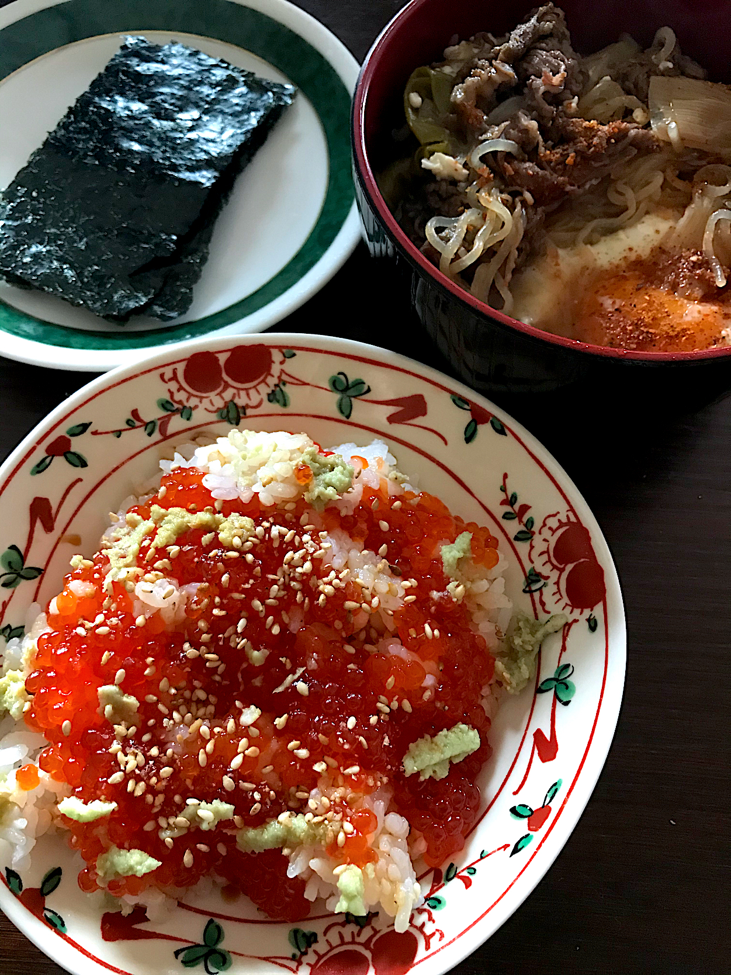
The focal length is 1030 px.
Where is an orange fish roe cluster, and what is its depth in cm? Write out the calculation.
Position in the image: (259, 687)
Edge pixels: (17, 773), (497, 559)
Size in pixels = √((497 − 17)² + (773 − 559)²) = 526 px
Actual size ≈ 15.0 cm
Depth = focal length × actual size ÷ size in pixels = 1030 × 15.0 ÷ 526 = 29.4 cm
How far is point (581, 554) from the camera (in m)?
0.308
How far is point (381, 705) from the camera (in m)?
0.293
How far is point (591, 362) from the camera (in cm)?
28.1
